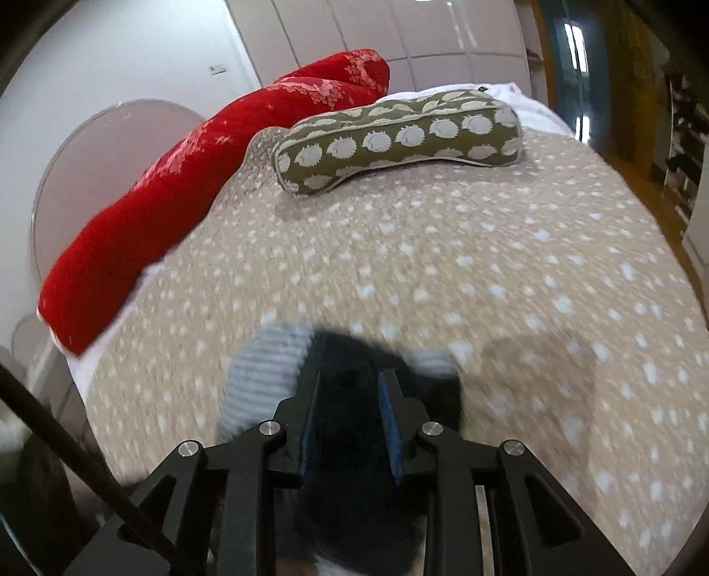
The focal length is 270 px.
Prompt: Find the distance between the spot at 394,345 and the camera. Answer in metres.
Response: 0.195 metres

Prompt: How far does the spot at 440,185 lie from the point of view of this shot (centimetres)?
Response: 32.3 centimetres

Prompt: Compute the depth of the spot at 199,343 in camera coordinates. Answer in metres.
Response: 0.264 metres

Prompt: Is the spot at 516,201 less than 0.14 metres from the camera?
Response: No

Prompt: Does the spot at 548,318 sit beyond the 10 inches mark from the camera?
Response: No

